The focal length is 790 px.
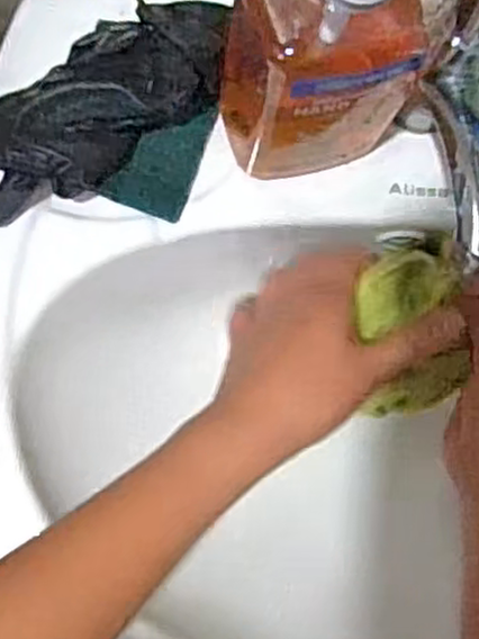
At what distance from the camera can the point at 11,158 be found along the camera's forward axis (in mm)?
397

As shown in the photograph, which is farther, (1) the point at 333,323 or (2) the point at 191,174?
(2) the point at 191,174

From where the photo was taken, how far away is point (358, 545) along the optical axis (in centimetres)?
46.4

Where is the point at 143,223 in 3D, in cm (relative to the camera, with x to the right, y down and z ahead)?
(-4.9, -4.9, 41.5)

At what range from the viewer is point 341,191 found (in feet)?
1.40

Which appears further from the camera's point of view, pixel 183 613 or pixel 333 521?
pixel 333 521

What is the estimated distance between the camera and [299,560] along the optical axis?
0.45 meters

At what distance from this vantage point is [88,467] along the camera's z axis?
414 millimetres

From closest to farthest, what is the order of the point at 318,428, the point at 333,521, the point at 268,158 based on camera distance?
the point at 318,428 < the point at 268,158 < the point at 333,521

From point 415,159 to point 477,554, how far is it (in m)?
0.21

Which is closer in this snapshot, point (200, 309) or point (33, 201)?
point (33, 201)

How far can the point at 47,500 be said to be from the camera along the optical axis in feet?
1.29

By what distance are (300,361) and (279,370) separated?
11mm

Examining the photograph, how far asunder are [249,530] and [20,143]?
0.24m

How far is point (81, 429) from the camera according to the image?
1.372 feet

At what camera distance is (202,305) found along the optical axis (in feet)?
1.63

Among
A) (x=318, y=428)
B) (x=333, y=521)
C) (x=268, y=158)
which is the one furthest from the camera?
(x=333, y=521)

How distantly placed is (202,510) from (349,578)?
0.547 ft

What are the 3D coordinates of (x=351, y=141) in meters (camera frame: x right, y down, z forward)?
(0.055, -0.086, 0.392)

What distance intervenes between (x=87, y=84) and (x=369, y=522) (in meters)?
0.29

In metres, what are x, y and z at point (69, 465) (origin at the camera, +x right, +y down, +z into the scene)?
(-0.089, 0.076, 0.407)

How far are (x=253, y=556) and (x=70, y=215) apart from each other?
214 millimetres

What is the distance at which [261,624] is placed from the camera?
41.8cm
